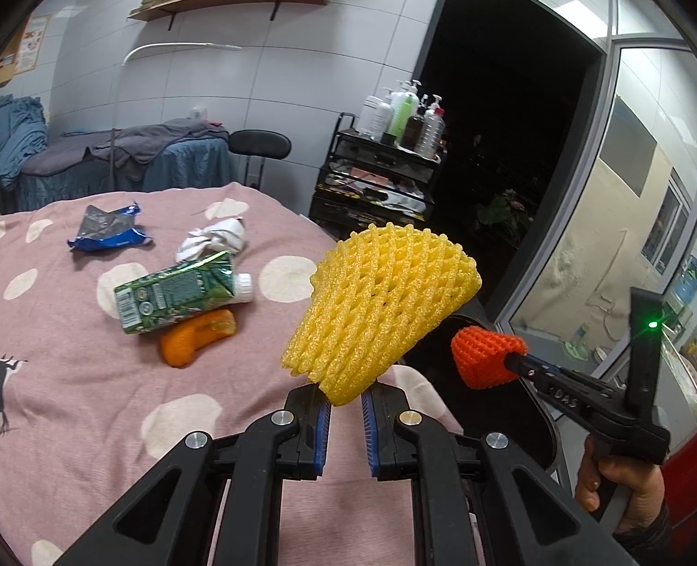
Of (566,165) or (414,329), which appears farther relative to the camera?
(566,165)

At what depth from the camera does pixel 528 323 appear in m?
1.57

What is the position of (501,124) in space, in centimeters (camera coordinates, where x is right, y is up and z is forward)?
(158.2, 166.5, 227.6)

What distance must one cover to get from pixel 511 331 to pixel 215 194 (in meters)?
1.69

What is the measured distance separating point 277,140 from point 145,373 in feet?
3.93

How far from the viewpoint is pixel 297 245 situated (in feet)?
1.11

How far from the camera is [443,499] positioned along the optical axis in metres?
0.04

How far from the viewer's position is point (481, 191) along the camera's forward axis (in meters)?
2.90

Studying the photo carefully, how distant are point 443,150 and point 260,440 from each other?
892 millimetres

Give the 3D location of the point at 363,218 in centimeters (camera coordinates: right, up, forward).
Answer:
(3.9, 17.2, 73.8)

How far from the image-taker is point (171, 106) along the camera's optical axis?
112.3 centimetres

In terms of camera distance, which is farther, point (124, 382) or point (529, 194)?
point (529, 194)

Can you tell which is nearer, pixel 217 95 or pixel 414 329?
pixel 414 329

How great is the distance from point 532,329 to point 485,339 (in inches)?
69.62

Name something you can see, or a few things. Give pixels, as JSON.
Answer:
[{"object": "bed", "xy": [72, 398]}]

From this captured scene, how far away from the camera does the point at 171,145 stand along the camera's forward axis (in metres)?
0.75

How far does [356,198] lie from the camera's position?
729mm

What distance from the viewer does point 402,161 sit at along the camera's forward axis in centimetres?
80.6
